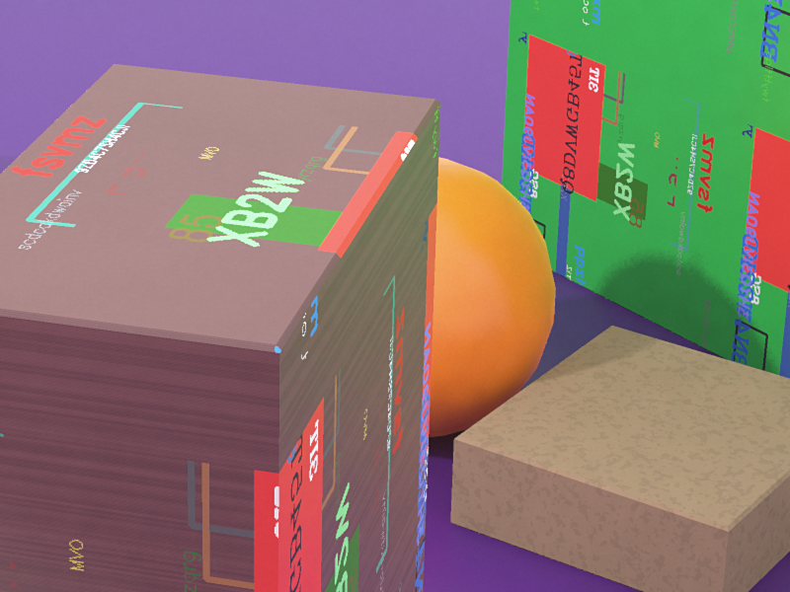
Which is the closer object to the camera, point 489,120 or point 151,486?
point 151,486

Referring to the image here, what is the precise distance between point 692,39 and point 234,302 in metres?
0.352

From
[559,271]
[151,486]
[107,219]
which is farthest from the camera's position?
[559,271]

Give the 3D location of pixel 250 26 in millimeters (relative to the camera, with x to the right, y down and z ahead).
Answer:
(-56, -105, 951)

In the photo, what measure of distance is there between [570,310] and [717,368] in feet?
0.313

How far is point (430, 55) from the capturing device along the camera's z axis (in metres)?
0.925

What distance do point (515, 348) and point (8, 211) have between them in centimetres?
26.6

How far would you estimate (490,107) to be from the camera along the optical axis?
0.878m

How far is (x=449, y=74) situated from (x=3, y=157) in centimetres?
17.8

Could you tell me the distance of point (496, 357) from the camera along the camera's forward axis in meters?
0.619

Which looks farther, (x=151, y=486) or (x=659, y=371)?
(x=659, y=371)

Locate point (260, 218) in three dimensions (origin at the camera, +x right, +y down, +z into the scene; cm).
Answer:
(-2.1, -1.2, 37.4)

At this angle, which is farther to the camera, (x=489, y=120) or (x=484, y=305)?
(x=489, y=120)

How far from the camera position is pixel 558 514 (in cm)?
59.0

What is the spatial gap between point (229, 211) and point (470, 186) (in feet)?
0.839

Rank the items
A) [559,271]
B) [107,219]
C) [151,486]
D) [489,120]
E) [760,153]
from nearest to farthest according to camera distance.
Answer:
[151,486] < [107,219] < [760,153] < [559,271] < [489,120]

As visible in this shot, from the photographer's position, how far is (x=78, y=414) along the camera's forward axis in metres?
0.347

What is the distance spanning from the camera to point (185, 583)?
1.163 feet

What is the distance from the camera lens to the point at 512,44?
73.7 centimetres

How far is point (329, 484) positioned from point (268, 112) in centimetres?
7.3

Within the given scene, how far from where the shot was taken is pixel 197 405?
341 mm

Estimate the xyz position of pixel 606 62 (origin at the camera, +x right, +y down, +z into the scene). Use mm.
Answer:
(61, -67, 706)

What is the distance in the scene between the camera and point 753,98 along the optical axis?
0.662m
